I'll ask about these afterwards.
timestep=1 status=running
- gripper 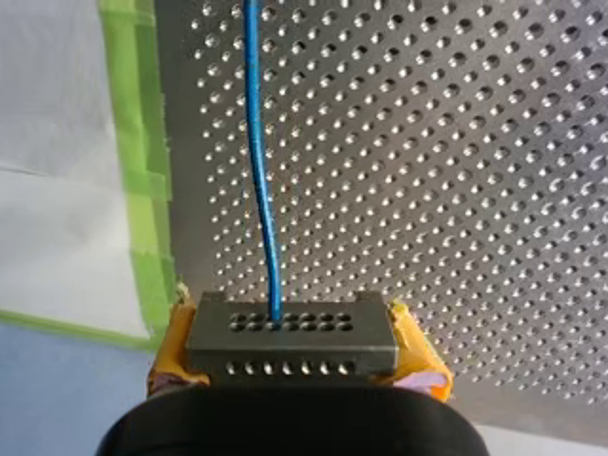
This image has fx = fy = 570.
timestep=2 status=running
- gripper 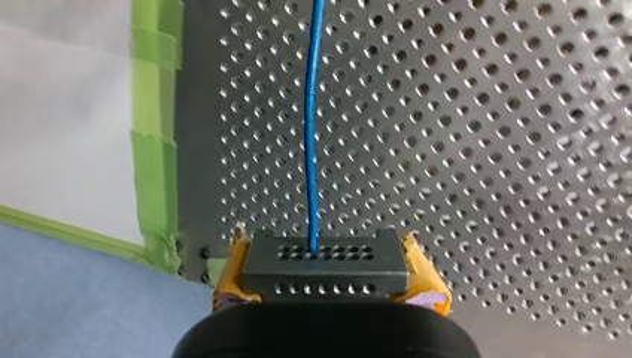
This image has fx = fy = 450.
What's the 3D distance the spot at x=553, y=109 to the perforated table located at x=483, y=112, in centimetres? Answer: 4.3 cm
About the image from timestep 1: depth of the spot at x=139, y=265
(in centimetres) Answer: 53.8 cm
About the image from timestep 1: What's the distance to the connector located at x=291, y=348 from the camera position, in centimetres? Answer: 10.9 cm
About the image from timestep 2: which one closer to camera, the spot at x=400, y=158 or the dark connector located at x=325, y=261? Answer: The dark connector located at x=325, y=261
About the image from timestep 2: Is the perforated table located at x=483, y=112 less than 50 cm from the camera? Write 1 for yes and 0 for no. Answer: 1
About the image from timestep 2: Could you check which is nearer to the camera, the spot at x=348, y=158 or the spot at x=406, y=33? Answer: The spot at x=406, y=33
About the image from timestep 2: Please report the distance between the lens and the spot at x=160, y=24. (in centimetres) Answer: 34.7 cm
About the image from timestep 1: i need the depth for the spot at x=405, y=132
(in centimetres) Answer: 39.9 cm
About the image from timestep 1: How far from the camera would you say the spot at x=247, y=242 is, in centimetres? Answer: 48.9 cm
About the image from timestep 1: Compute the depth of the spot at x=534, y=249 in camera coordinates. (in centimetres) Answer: 44.1 cm
